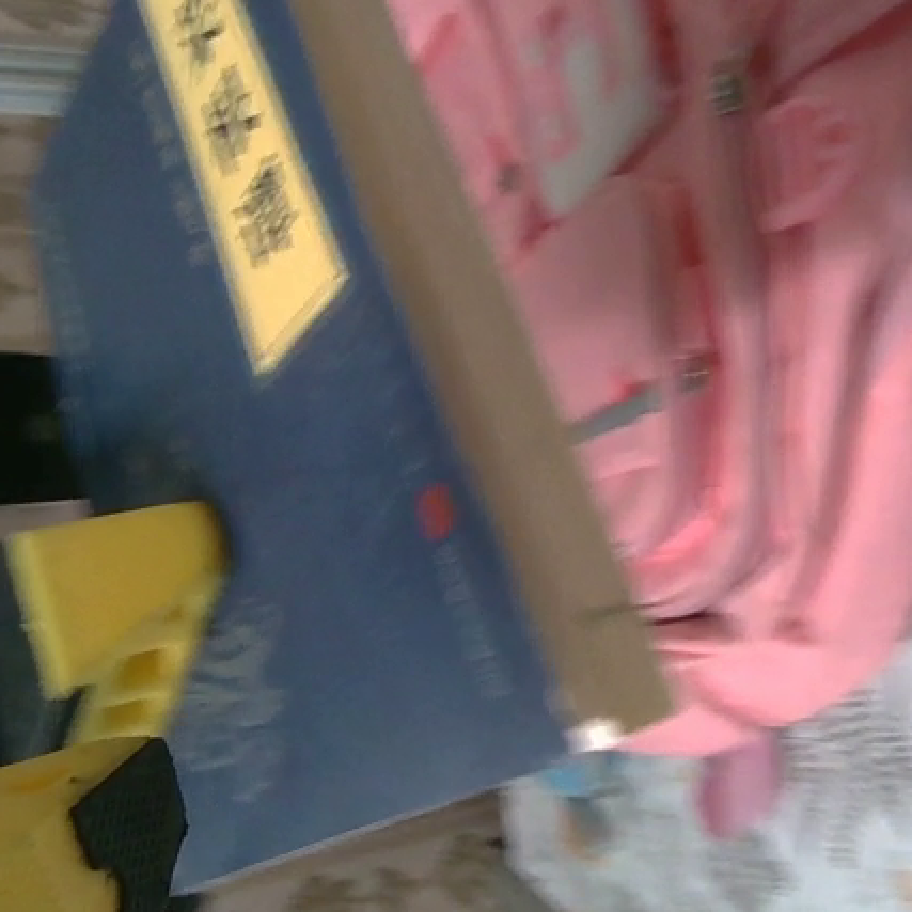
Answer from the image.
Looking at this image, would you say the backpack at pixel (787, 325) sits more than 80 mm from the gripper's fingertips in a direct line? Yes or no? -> Yes
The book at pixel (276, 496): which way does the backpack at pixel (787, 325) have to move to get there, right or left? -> Left
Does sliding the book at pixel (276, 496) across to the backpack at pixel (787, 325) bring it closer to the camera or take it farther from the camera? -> Farther
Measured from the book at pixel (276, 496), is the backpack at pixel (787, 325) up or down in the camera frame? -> Up
